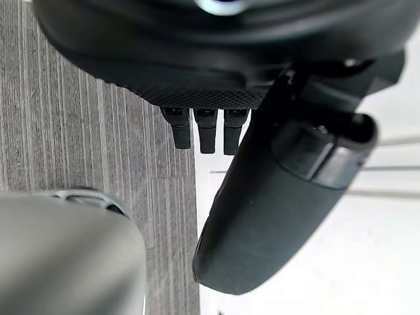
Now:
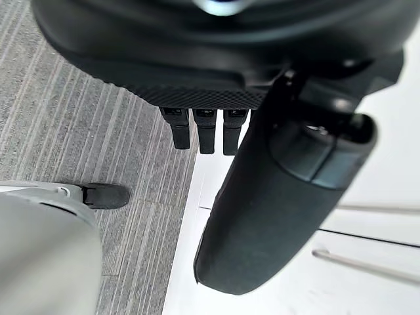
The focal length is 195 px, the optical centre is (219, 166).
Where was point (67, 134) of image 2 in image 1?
[62, 131]
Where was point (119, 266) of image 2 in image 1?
[153, 239]
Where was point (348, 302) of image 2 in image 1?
[370, 222]
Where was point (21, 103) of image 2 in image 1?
[3, 110]
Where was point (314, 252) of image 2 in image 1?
hidden
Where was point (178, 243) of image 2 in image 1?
[198, 208]
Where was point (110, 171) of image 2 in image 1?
[117, 158]
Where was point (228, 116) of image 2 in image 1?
on the gripper
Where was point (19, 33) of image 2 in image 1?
out of view
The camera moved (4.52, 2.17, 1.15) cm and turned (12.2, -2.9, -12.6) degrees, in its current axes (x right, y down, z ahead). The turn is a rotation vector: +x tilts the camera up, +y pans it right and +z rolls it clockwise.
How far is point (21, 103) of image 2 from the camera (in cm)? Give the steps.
Match in image 1: (3, 110)
Lens distortion: too large to triangulate
Depth by eye ~ 46.1 cm
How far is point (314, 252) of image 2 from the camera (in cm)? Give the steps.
Match in image 1: hidden, so can't triangulate
Depth by eye ~ 26.3 cm
